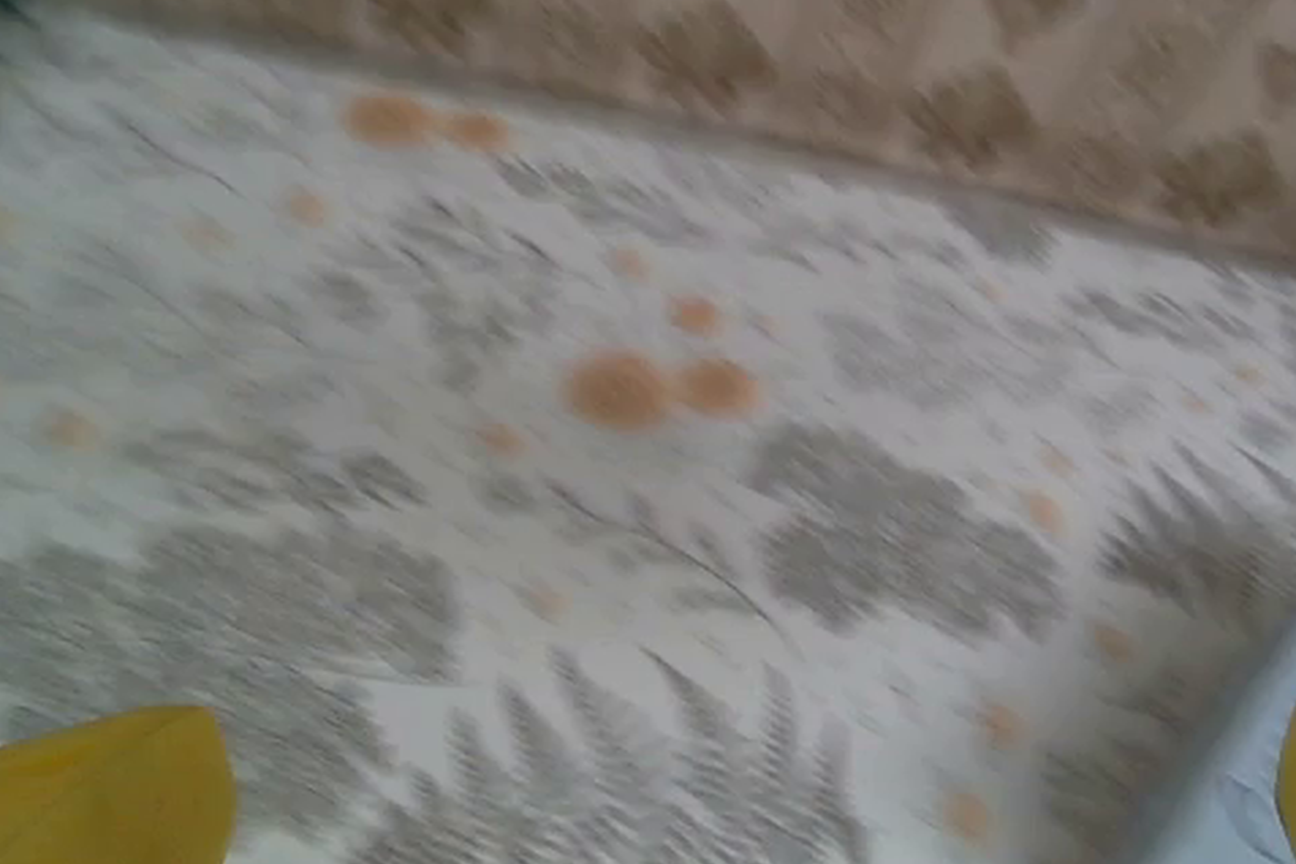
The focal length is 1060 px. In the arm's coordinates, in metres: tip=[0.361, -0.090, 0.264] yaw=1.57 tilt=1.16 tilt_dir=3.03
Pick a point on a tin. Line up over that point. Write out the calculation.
Tin: at (1215, 849)
Spot straight below the gripper: below the picture
Error right in the picture ≈ 0.171 m
Error up in the picture ≈ 0.045 m
Picture right, in the arm's axes = (cos(yaw), sin(yaw)) = (cos(1.57), sin(1.57)) = (0.001, 1.000)
Picture up, in the arm's axes = (-sin(yaw), cos(yaw)) = (-1.000, 0.001)
Move = error right × picture right + error up × picture up = 0.171 × (0.001, 1.000) + 0.045 × (-1.000, 0.001) = (-0.045, 0.171) m
Target = tip + move = (0.361, -0.090) + (-0.045, 0.171) = (0.316, 0.081) m
Distance to move = √((-0.045)² + 0.171²) = 0.177 m
Lined up before the move (within 0.02 m)? 0.177 ≥ 0.02, so no
